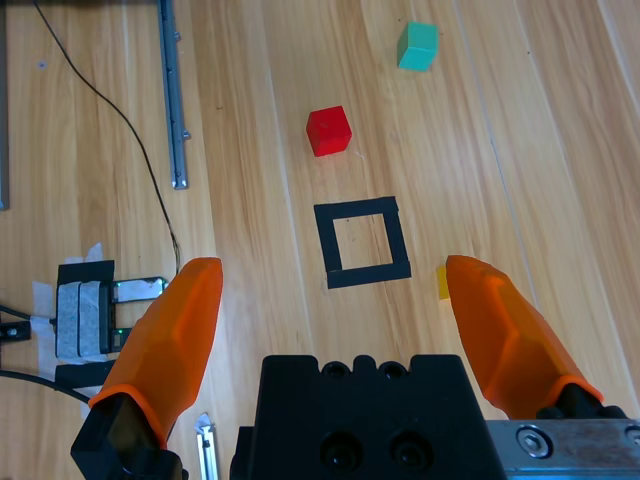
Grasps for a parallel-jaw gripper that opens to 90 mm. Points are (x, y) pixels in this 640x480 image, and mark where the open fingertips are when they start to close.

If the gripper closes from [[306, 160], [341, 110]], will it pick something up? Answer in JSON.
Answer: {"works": true}

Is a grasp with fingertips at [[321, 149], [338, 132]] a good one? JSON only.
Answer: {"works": false, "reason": "too_narrow"}

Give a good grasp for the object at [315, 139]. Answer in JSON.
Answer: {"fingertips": [[296, 149], [358, 130]]}

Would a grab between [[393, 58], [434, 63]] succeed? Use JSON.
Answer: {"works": true}

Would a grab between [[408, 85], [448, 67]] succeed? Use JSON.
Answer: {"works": false, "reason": "slips"}

